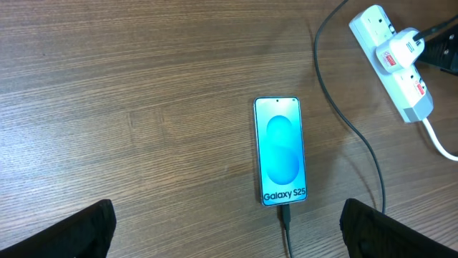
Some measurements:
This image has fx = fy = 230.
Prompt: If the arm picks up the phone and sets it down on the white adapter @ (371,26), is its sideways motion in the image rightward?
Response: Yes.

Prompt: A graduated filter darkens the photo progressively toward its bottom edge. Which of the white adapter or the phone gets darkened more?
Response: The phone.

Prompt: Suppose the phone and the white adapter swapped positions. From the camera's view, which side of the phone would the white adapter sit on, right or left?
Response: Left.

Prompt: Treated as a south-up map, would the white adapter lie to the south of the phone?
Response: Yes.

